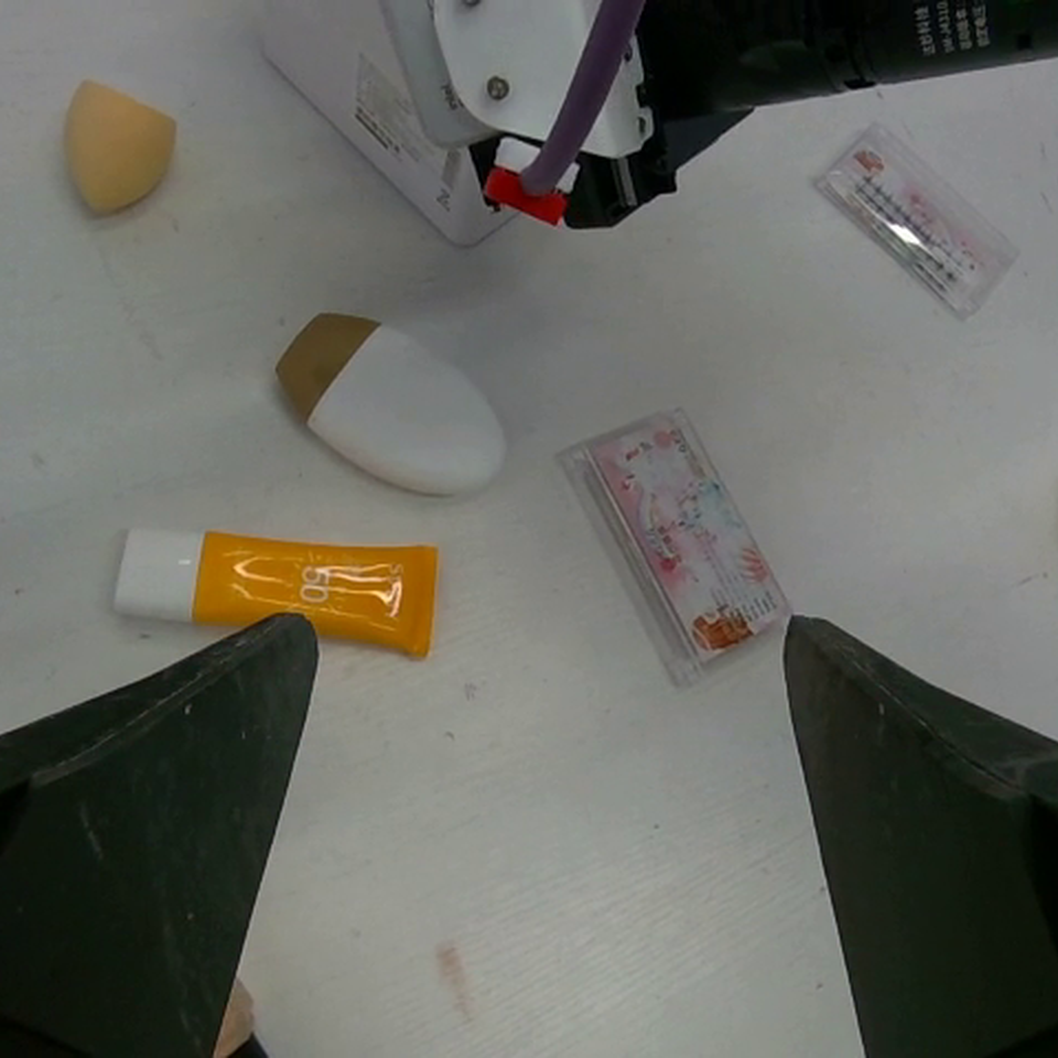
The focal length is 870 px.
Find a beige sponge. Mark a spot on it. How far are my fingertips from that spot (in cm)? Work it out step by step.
Where the fingertips would meet: at (545, 634), depth ≈ 14.9 cm
Beige sponge: at (120, 142), depth ≈ 35.3 cm
Ahead = object depth - fingertip depth = 35.3 - 14.9 = 20.4 cm
Right of the fingertips ≈ -18.3 cm
Down from the fingertips ≈ -18.0 cm
Straight-line distance = sqrt(ahead^2 + right^2 + down^2) = sqrt(20.4^2 + (-18.3)^2 + (-18.0)^2) = 32.8 cm
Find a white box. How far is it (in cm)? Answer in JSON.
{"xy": [331, 45], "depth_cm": 36.8}
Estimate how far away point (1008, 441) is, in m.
0.480
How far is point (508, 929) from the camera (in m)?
0.333
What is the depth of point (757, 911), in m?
0.363
